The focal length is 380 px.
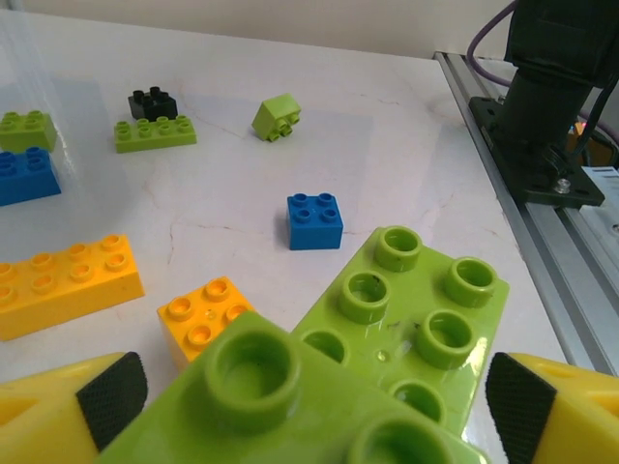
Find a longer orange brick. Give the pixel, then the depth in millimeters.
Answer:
(63,285), 180 millimeters

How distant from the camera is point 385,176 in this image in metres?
0.311

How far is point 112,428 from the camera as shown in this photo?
0.080 m

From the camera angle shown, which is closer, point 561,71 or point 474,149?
point 561,71

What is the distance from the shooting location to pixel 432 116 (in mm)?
412

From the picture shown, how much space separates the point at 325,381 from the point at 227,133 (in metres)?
0.316

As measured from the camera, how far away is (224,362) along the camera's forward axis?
0.199 feet

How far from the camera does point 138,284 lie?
0.640 ft

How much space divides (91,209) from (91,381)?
0.687 ft

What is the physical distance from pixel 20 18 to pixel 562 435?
2.566 ft

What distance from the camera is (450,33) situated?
0.594 meters

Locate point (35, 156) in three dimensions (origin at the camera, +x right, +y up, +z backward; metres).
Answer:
(-0.187, 0.051, -0.256)

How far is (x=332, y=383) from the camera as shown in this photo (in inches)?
2.36

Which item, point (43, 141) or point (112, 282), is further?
point (43, 141)

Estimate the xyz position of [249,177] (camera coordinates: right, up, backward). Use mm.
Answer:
(-47, 42, -294)

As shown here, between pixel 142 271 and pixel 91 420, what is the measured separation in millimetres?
152

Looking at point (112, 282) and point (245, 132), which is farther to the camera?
point (245, 132)

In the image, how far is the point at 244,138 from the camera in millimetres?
341
